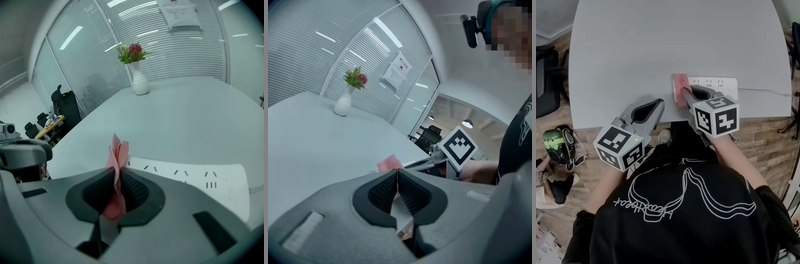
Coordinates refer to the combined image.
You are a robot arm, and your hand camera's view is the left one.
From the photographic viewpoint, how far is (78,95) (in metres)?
1.212

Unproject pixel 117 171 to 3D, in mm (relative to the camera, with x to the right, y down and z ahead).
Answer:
(-17, 51, 95)

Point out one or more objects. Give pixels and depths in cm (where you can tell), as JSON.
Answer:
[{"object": "white vase", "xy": [138, 82], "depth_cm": 43.1}, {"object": "white power strip", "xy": [190, 178]}]

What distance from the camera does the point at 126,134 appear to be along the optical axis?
228 mm

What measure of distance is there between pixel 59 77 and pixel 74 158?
6.365 ft

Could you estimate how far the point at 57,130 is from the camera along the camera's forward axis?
42.47 inches

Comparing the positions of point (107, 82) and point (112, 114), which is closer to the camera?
point (112, 114)

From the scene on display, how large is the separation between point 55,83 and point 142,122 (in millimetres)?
2220

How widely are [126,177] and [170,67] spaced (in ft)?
3.231

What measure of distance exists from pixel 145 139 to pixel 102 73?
44.70 inches

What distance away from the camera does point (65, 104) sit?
2.733 feet

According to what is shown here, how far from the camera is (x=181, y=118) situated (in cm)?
21.6

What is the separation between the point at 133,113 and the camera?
1.029ft

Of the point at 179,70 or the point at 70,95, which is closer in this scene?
the point at 179,70

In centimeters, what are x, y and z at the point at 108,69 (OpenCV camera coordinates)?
(-28.1, -81.4, 80.4)

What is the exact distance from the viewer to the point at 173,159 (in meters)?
0.139

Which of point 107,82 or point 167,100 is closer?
point 167,100

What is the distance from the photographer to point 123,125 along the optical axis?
0.888 ft
